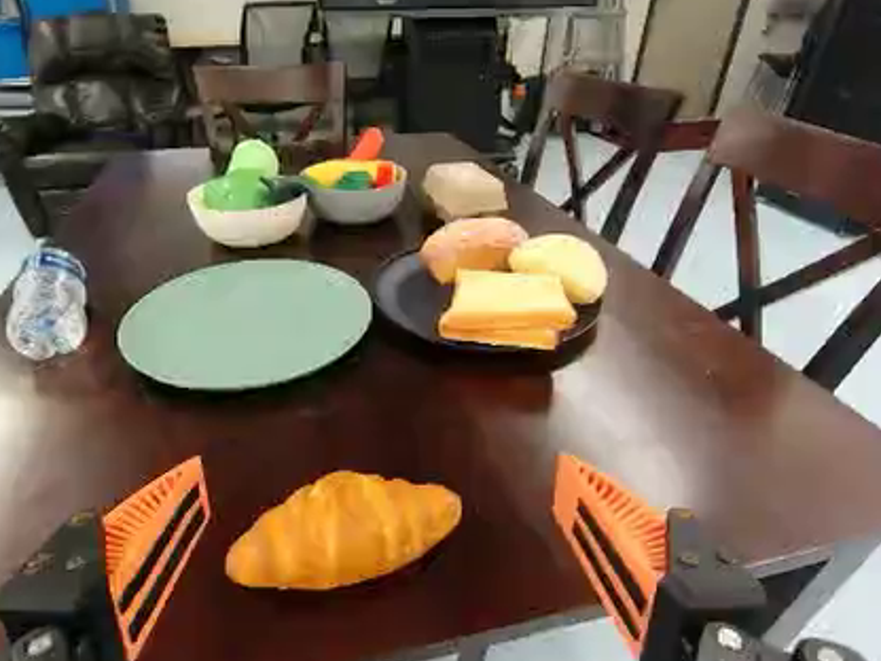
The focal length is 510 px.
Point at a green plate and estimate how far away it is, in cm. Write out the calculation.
Pixel: (246, 327)
Edges: (116, 337), (371, 314)
Span in the image = sqrt((371 - 116)^2 + (337 - 314)^2) = 256 px
Physical span: about 25.3 cm
Depth = focal length * physical span / span in the image = 510 * 25.3 / 256 = 50.4 cm
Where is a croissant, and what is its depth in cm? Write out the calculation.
Pixel: (344, 532)
Edges: (246, 530), (452, 530)
Span in the image = 452 - 246 = 206 px
Physical span: about 12.4 cm
Depth = focal length * physical span / span in the image = 510 * 12.4 / 206 = 30.7 cm
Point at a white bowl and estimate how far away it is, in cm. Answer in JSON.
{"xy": [246, 225], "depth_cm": 66.9}
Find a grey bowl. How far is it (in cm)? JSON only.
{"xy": [356, 208], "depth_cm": 73.6}
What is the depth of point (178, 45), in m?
3.398
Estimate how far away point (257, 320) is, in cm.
53.9
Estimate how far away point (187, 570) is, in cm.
30.9
